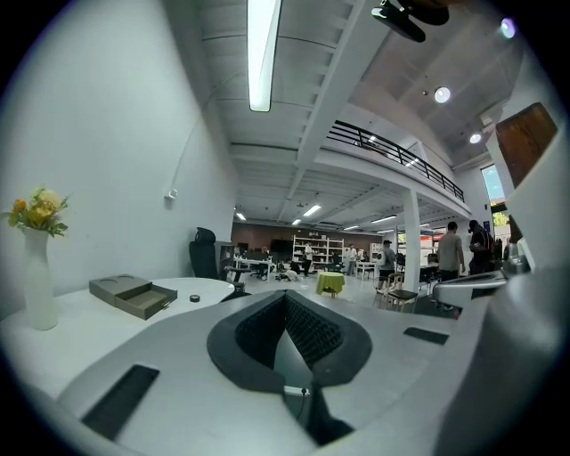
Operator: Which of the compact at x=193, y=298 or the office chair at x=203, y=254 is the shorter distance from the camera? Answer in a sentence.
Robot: In the depth comparison of the compact at x=193, y=298 and the office chair at x=203, y=254, the closer one is the compact.
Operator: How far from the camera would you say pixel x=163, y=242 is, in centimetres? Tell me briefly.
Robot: Pixel x=163, y=242 appears at a camera distance of 77.6 centimetres.
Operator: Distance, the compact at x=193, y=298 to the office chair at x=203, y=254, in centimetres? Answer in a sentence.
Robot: The 3D distance between the compact at x=193, y=298 and the office chair at x=203, y=254 comes to 81.2 centimetres.
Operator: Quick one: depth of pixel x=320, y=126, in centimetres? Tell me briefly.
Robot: Pixel x=320, y=126 appears at a camera distance of 127.5 centimetres.
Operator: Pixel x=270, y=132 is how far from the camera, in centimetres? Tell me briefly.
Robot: From the lens, pixel x=270, y=132 is about 166.4 centimetres away.
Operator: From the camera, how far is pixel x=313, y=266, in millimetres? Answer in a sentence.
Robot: The estimated depth of pixel x=313, y=266 from the camera is 5112 millimetres.
